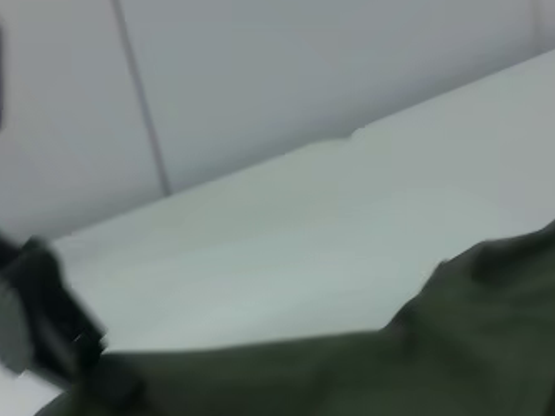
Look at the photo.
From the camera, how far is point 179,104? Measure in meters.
Its depth is about 0.854 meters.
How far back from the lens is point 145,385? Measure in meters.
About 0.506 meters.
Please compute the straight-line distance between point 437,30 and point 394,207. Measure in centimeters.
Just about 28.0 centimeters.
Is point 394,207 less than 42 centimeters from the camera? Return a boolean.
false
